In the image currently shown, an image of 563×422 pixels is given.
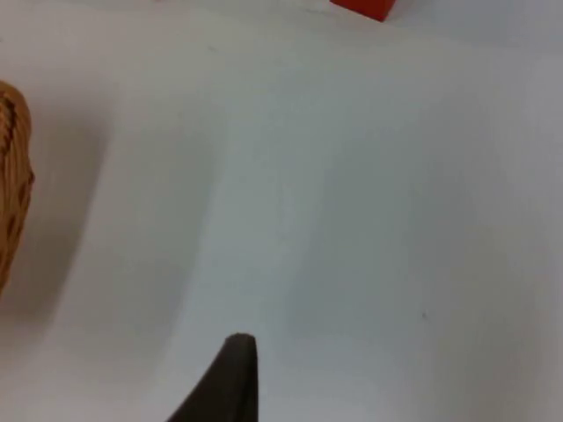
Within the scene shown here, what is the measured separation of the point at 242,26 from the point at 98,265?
0.756 ft

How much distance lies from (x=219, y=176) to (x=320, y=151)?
0.267 feet

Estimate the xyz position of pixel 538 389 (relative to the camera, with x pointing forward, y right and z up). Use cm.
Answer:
(34.8, 16.6, -10.5)

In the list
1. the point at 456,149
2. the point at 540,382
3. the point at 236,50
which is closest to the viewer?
the point at 540,382

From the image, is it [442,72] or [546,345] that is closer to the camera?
[546,345]

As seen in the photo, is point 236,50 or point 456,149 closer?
point 456,149

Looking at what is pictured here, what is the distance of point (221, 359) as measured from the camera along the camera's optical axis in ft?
0.339

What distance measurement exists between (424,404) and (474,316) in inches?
2.68

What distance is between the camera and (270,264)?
1.298 ft

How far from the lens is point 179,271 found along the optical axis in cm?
40.3

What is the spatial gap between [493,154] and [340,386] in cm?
20.1

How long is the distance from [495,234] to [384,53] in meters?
0.168

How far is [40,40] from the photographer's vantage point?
0.479 meters

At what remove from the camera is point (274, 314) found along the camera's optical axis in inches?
15.16

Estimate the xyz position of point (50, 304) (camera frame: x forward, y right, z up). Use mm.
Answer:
(409, -174, -59)

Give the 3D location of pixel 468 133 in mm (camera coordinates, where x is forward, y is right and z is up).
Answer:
(404, 141, 70)

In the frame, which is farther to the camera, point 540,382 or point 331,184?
point 331,184

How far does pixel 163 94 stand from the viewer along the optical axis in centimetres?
44.8

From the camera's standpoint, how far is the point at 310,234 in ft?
1.306

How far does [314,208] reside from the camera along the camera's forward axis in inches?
15.87

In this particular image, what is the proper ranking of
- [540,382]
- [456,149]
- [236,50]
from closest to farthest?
1. [540,382]
2. [456,149]
3. [236,50]

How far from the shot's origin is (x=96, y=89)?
18.02 inches

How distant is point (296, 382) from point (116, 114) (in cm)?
26.1
